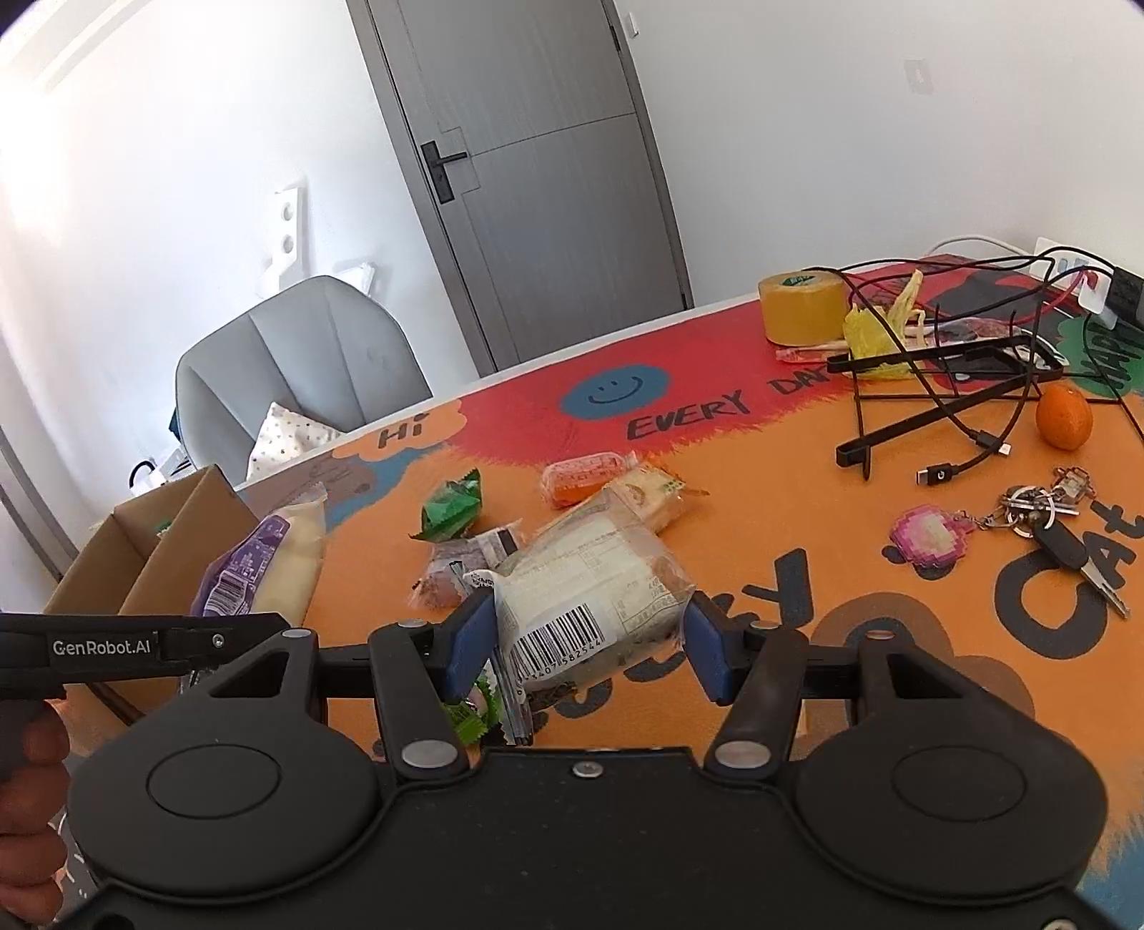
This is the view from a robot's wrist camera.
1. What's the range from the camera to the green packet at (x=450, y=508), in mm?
Looks like 319 mm.
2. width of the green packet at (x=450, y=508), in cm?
Maybe 3 cm.
